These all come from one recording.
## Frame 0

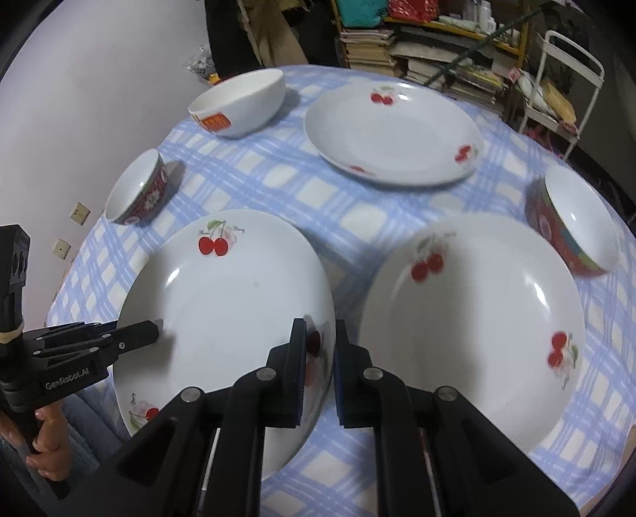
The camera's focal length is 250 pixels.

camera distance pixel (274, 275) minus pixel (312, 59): -61.2 cm
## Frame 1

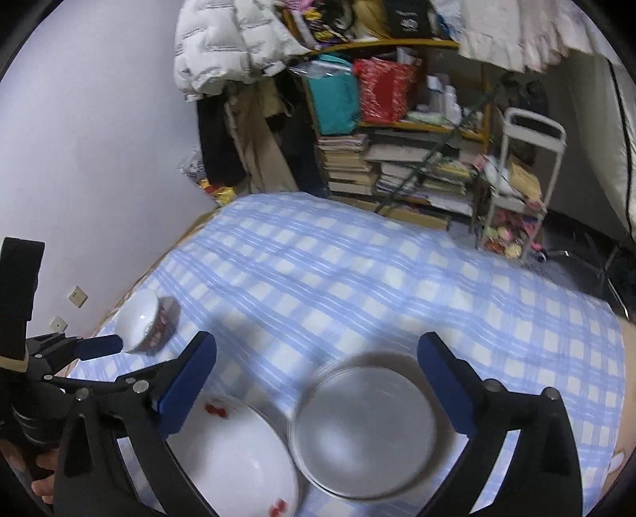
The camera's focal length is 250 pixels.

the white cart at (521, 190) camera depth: 51.1 cm
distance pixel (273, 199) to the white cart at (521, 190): 70.1 cm
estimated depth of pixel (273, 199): 53.4 cm
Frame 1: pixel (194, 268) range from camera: 41.3 cm
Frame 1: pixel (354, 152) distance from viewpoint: 90.5 cm
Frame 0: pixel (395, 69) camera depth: 69.4 cm
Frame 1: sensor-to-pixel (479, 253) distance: 32.7 cm
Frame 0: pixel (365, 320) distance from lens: 15.5 cm
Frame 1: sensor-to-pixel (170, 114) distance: 86.0 cm
